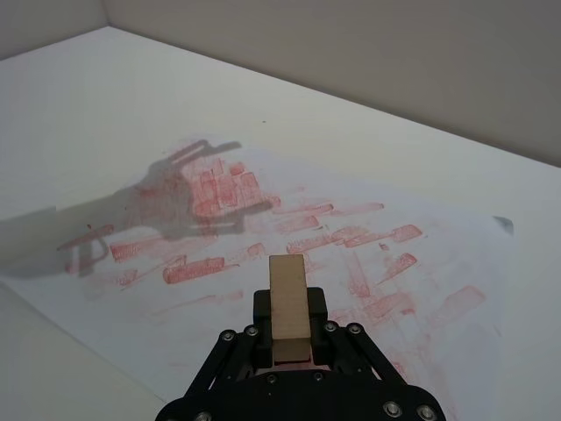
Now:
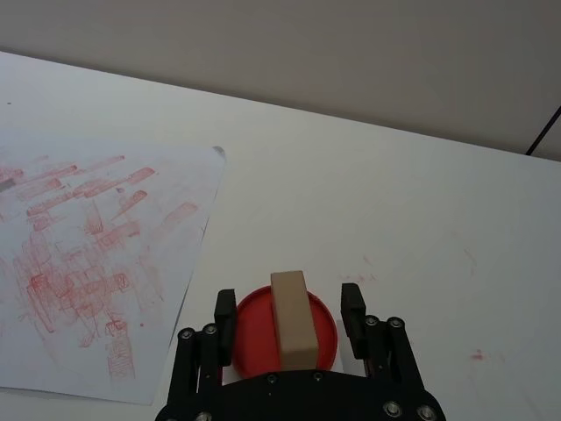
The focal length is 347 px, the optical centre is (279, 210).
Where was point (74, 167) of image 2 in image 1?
[331, 206]
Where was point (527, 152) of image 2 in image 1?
out of view
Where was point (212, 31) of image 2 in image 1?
[507, 75]
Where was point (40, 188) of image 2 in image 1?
[298, 223]
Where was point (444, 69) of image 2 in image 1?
out of view
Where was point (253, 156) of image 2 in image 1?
[552, 241]
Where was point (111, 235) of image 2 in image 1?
[380, 305]
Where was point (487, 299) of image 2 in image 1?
out of view
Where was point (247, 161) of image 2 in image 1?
[544, 247]
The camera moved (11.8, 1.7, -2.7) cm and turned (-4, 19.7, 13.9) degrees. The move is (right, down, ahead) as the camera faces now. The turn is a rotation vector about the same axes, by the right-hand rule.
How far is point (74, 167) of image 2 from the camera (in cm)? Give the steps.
Same point in image 1: (331, 206)
Lens distortion: small
Without the rotation = (331, 206) rotated by (4, -19.7, -13.9) degrees = (206, 184)
Parallax in x = 206 − 74 = 132 px
Pixels from centre = 206 − 279 = -73 px
Depth = (focal length × move right − pixels from centre × move ahead) ÷ parallax = (347 × 11.8 − (-73) × (-2.7)) ÷ 132 = (4094.6 − 197.1) ÷ 132 = 3897.5 ÷ 132 = 29.5 cm
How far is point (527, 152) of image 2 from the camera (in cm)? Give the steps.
Same point in image 1: out of view, so can't triangulate
Depth by eye ≈ 33.0 cm
